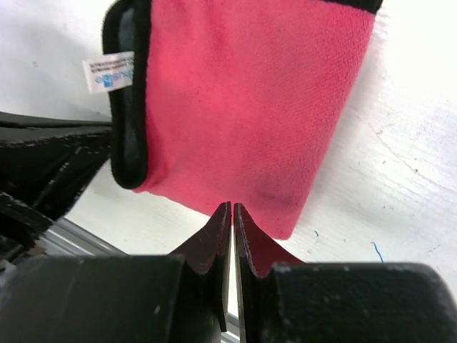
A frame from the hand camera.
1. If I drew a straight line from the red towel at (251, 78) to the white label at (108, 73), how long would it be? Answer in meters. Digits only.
0.087
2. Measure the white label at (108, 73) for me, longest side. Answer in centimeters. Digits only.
2.9
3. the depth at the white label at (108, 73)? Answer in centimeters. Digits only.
16.9
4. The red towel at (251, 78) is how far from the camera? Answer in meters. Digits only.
0.158
